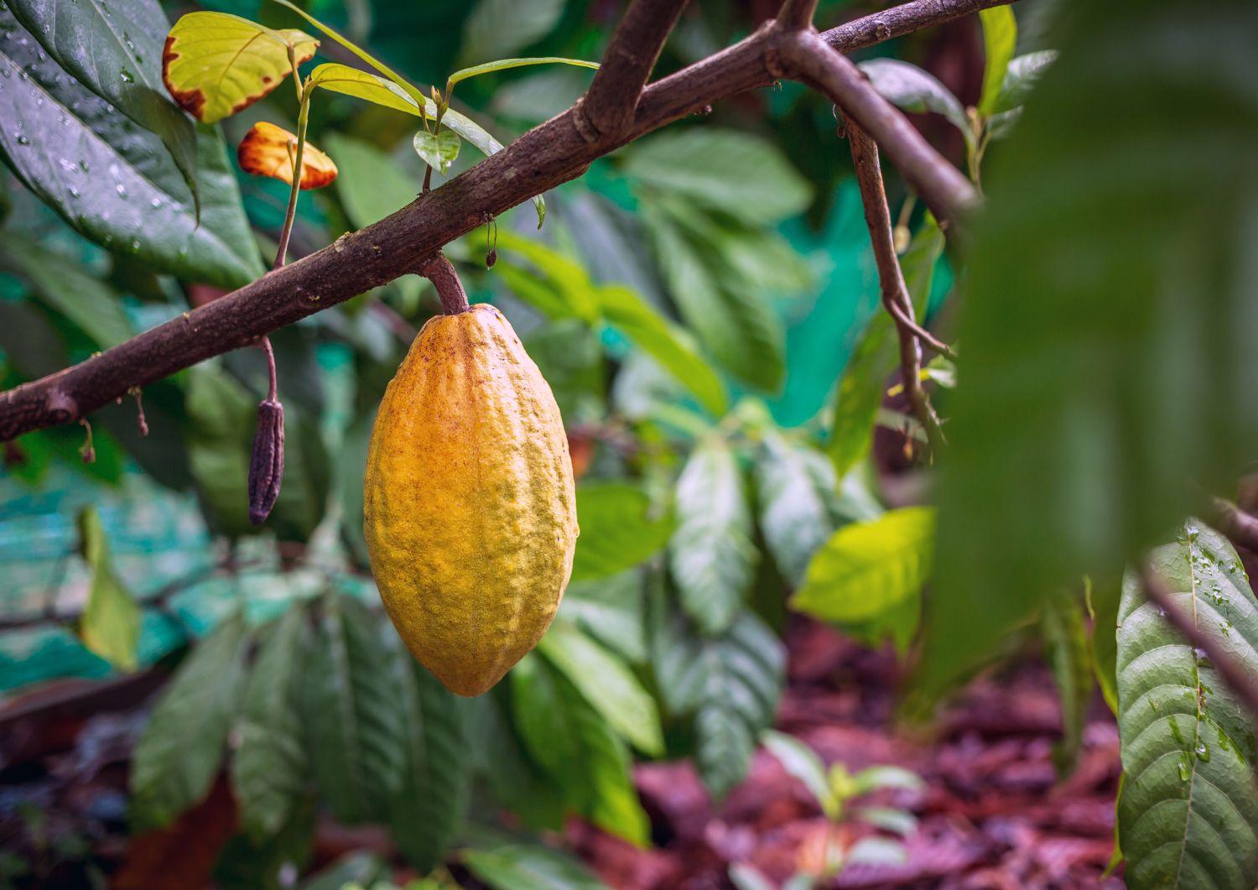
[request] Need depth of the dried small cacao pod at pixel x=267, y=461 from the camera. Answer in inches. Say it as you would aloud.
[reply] twenty inches
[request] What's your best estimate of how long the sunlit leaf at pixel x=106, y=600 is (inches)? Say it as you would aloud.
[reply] five inches
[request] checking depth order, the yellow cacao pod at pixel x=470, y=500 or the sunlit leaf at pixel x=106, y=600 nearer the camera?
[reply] the yellow cacao pod
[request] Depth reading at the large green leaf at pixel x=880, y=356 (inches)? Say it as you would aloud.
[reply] twenty-six inches
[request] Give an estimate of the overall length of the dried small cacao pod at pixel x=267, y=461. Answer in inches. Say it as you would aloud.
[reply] two inches
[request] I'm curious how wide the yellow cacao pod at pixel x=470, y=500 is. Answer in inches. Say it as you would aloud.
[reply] three inches
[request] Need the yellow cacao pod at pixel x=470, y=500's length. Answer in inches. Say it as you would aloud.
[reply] six inches
